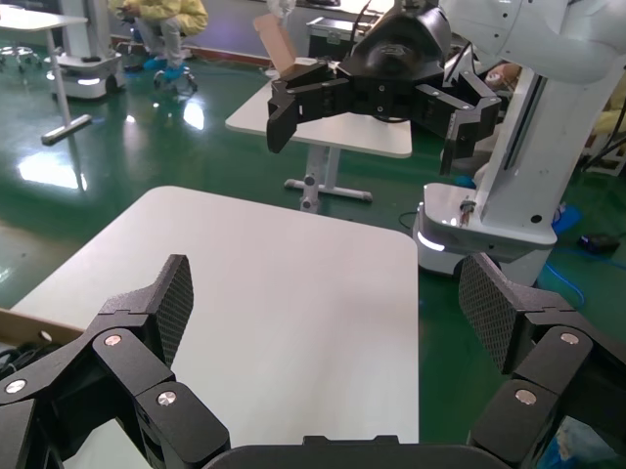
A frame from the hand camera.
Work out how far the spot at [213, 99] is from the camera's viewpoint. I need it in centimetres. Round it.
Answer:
About 390cm from the camera.
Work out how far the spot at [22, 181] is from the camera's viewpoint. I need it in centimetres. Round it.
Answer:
About 227cm from the camera.
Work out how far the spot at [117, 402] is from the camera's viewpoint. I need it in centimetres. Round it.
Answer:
About 10cm from the camera.
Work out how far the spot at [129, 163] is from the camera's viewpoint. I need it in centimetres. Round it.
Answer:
About 260cm from the camera.
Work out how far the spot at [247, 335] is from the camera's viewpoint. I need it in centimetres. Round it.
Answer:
About 61cm from the camera.
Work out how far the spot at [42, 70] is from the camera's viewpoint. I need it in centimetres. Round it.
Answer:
About 398cm from the camera.
